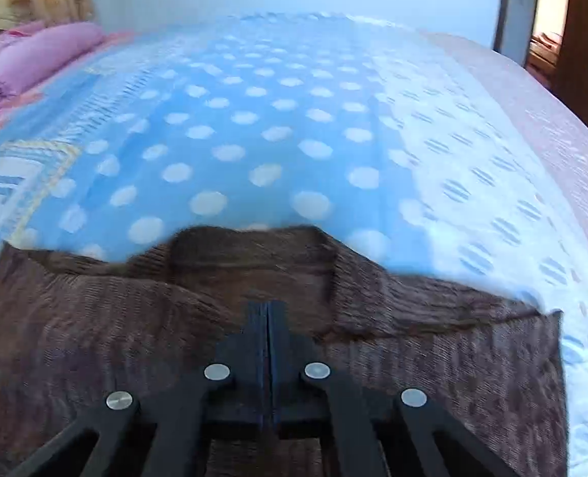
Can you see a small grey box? No.
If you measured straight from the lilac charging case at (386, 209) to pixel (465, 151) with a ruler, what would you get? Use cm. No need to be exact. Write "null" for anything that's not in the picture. null
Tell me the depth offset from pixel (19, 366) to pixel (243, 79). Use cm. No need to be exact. Approximately 29 cm.
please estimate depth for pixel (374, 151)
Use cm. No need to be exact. Approximately 29 cm.
